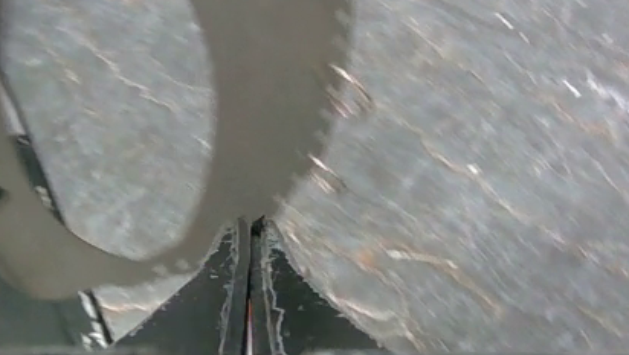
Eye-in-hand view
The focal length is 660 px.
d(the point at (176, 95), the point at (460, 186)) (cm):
18.6
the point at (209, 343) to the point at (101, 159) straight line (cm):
34.9
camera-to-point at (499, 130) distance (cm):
37.3
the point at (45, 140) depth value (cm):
41.8
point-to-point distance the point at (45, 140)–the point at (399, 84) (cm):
22.9
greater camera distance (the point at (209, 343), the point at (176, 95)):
point at (176, 95)
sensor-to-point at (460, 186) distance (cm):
36.0
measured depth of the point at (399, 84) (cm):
39.8
